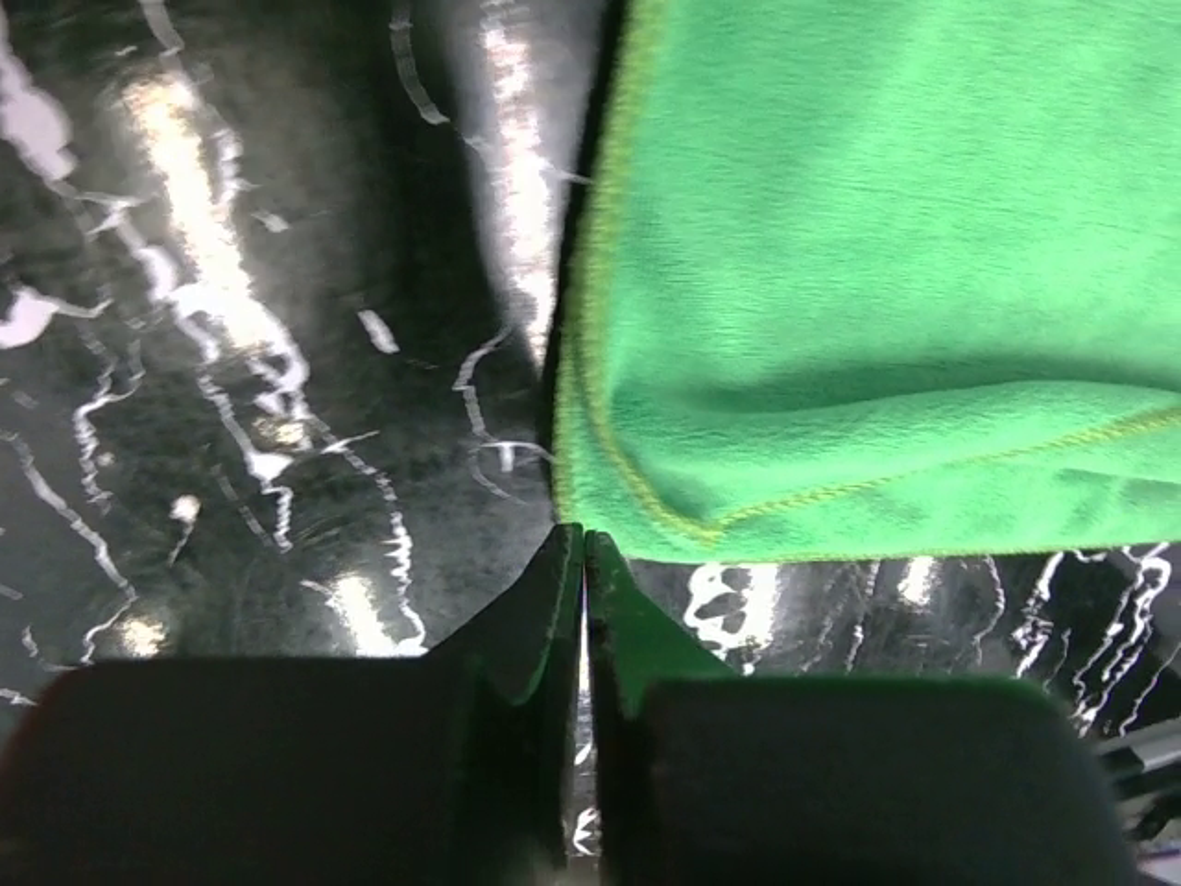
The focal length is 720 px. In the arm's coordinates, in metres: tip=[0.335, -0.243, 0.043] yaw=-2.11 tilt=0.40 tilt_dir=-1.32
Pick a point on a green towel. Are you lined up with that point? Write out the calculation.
Green towel: pixel (875, 312)
Going straight down, the gripper lands at: (559, 485)
Error right in the picture: about 0.074 m
Error up in the picture: about 0.035 m
Picture right, in the arm's axes = (cos(yaw), sin(yaw)) = (cos(-2.11), sin(-2.11)) = (-0.513, -0.858)
Picture up, in the arm's axes = (-sin(yaw), cos(yaw)) = (0.858, -0.513)
Move = error right * picture right + error up * picture up = 0.074 * (-0.513, -0.858) + 0.035 * (0.858, -0.513) = (-0.008, -0.081) m
Goal = tip + move = (0.335, -0.243) + (-0.008, -0.081) = (0.327, -0.324) m
Length of the move = sqrt((-0.008)^2 + (-0.081)^2) = 0.081 m
Lined up (within 0.02 m)? 0.081 >= 0.02, so no
